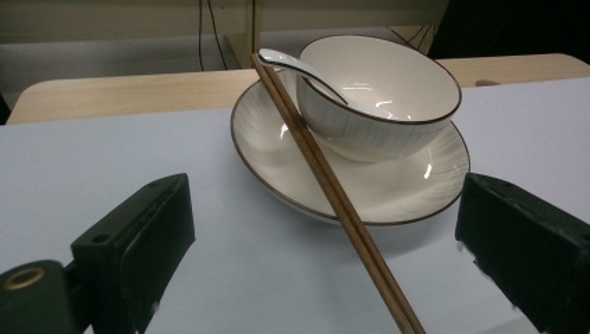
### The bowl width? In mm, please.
106 millimeters

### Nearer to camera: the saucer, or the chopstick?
the chopstick

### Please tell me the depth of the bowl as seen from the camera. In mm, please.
239 millimeters

